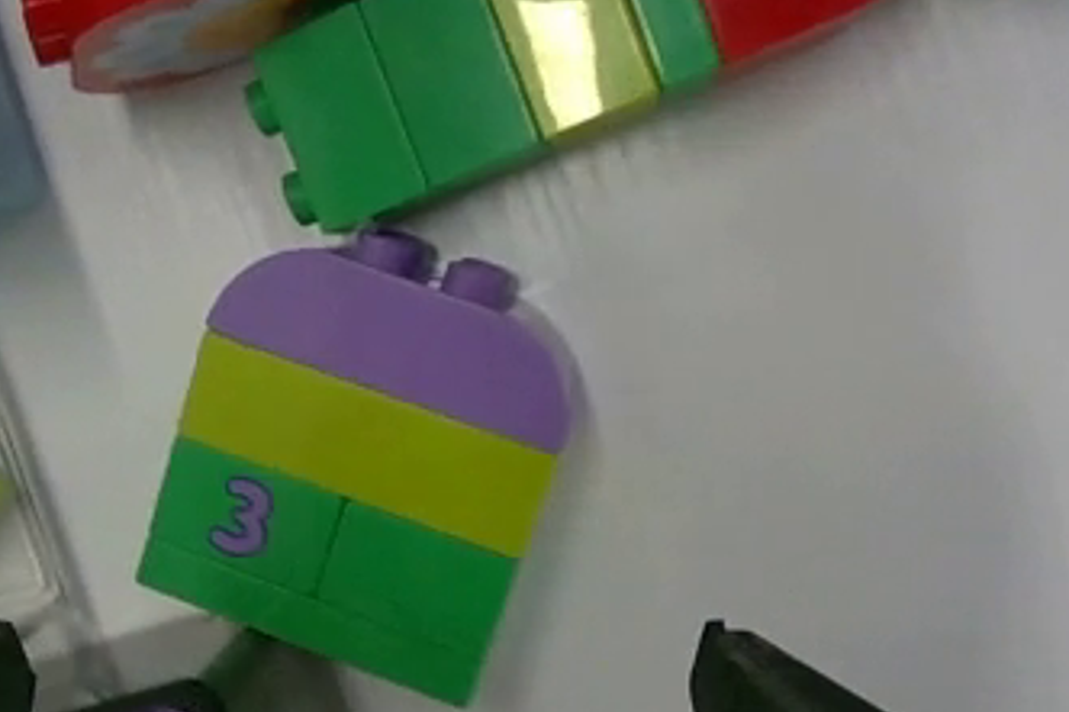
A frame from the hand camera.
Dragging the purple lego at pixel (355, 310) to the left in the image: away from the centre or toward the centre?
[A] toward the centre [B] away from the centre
B
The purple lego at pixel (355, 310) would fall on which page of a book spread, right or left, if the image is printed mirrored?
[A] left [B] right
B
